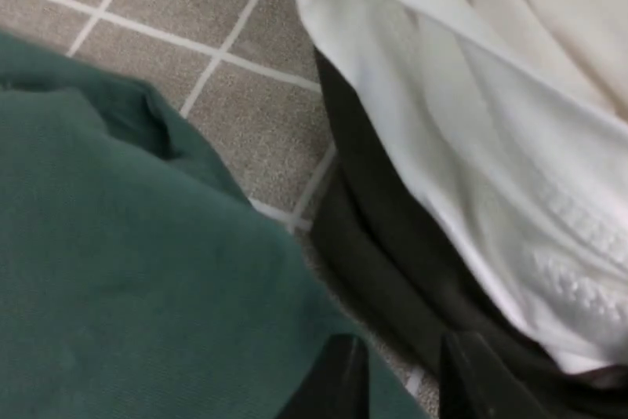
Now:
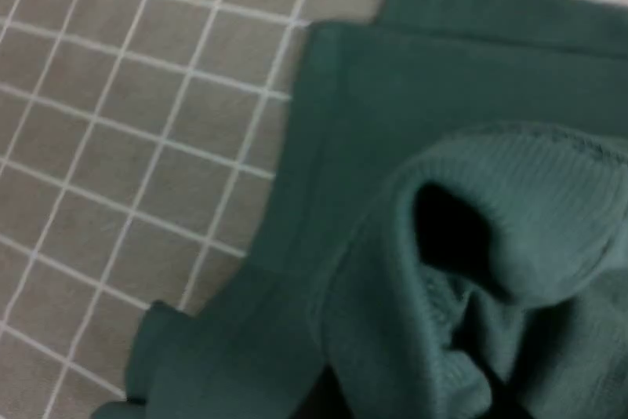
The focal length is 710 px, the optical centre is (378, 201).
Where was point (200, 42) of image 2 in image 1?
out of view
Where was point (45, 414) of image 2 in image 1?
out of view
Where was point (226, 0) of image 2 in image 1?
out of view
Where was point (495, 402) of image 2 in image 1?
on the gripper
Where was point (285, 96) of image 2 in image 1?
out of view
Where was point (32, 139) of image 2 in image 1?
out of view
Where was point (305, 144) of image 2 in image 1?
out of view
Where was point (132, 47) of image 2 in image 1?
out of view
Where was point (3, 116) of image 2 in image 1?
out of view
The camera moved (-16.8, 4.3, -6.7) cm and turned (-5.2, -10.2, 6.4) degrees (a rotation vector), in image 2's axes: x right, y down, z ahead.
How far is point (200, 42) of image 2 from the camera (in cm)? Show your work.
Match in image 1: out of view, so can't triangulate
Depth by eye: about 41.1 cm
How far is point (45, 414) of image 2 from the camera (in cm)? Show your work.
Match in image 1: out of view, so can't triangulate
Depth by eye: about 37.0 cm
